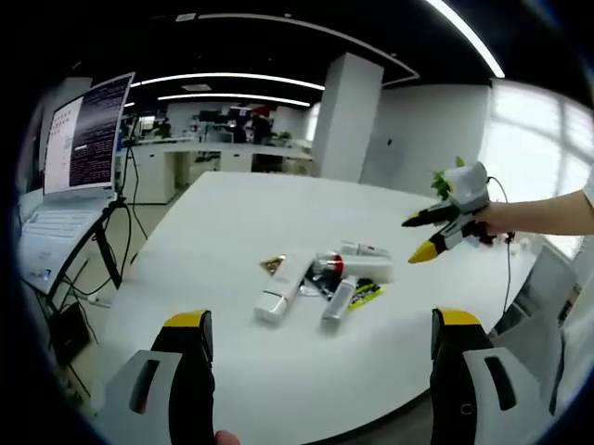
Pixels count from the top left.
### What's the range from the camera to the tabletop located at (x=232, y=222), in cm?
Seen from the camera, the tabletop located at (x=232, y=222) lies at a depth of 49.8 cm.

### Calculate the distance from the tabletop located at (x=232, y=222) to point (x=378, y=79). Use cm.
Measured point to point, the tabletop located at (x=232, y=222) and point (x=378, y=79) are 313.3 cm apart.

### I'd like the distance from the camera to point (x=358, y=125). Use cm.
The camera is separated from point (x=358, y=125) by 264.3 cm.

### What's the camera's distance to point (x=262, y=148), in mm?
Measured from the camera, point (x=262, y=148) is 2615 mm away.

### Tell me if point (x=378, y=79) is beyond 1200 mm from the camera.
Yes

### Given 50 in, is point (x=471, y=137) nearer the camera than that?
No

